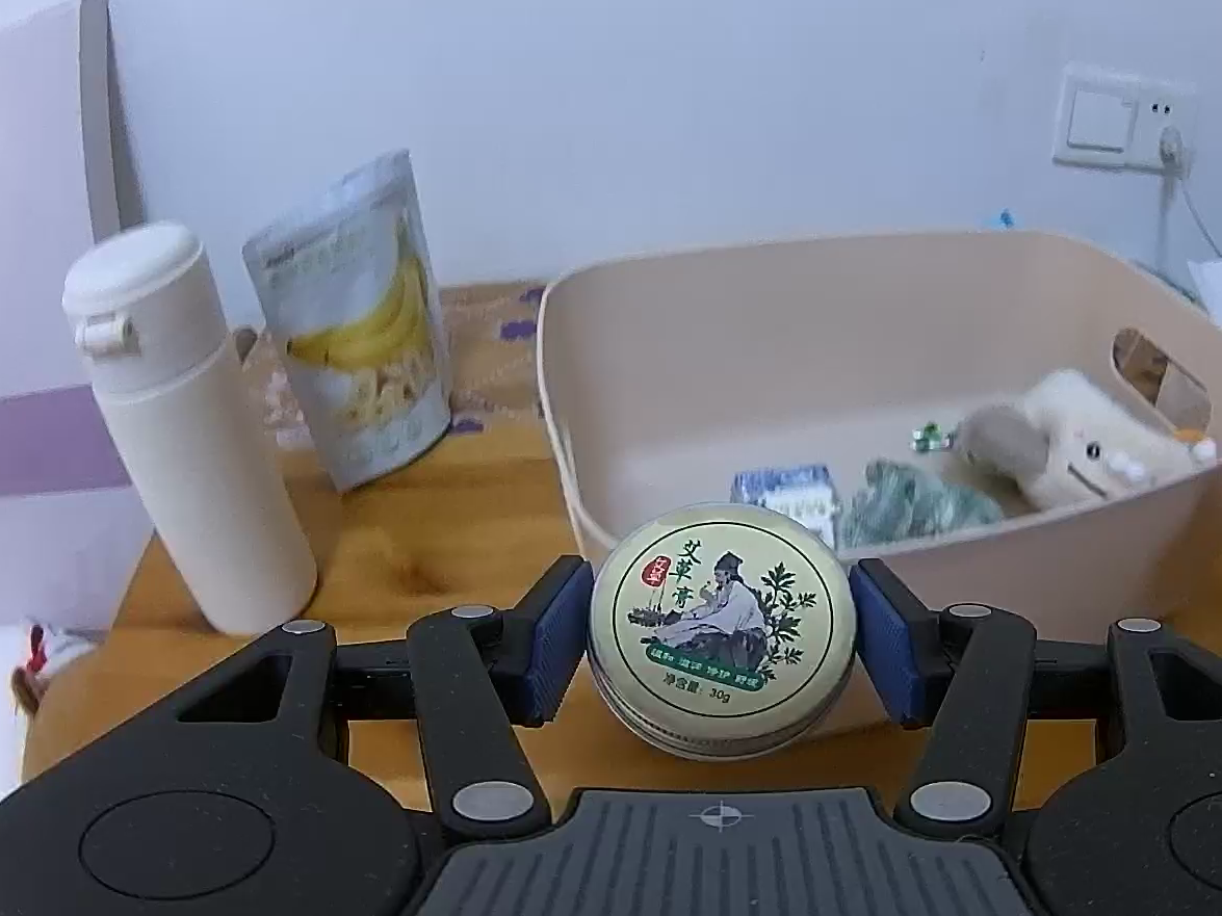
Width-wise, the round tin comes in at forty-six millimetres.
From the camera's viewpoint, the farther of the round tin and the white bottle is the white bottle.
